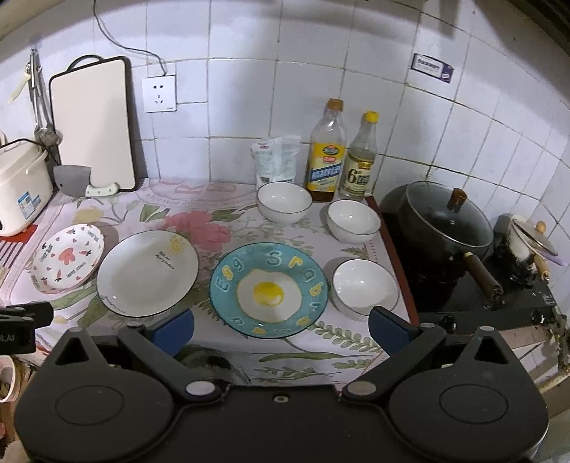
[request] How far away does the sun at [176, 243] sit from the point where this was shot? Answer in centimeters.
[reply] 50.0 cm
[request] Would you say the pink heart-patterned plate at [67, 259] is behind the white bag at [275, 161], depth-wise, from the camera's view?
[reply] No
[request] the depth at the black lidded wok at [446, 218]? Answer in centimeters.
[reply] 52.4 cm
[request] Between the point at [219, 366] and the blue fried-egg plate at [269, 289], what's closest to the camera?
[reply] The point at [219, 366]
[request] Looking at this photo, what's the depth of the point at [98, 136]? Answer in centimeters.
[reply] 55.1 cm
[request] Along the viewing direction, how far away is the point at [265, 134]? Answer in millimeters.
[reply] 629 mm
